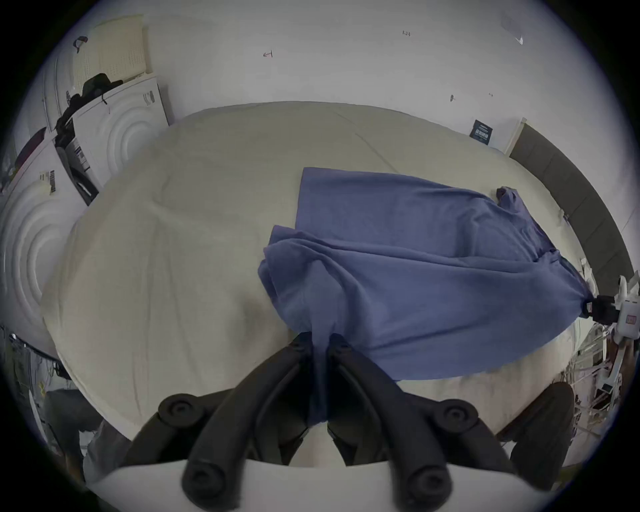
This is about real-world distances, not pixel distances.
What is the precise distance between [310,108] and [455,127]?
3.168 ft

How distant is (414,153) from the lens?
383 millimetres

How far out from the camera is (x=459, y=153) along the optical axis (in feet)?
1.55

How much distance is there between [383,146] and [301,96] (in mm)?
780

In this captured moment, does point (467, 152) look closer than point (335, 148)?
No

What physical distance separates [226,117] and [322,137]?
0.43 metres

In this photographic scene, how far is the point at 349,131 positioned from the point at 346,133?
0.02 meters

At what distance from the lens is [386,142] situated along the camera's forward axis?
39.9 centimetres

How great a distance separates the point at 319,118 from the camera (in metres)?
0.48

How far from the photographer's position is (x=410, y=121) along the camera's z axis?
60.4 centimetres

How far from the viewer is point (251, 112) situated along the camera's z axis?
20.69 inches

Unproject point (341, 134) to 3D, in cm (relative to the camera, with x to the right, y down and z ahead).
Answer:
(5.3, -30.0, 39.8)

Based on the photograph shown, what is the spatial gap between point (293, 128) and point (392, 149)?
25.0 centimetres

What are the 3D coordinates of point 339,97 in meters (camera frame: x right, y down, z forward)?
(0.106, -0.863, 0.787)

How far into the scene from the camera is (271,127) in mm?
412

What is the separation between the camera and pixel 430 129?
0.58 meters

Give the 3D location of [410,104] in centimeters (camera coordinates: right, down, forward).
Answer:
(51.2, -86.1, 76.2)

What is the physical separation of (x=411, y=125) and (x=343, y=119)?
0.30 m

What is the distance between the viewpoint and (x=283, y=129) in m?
0.40
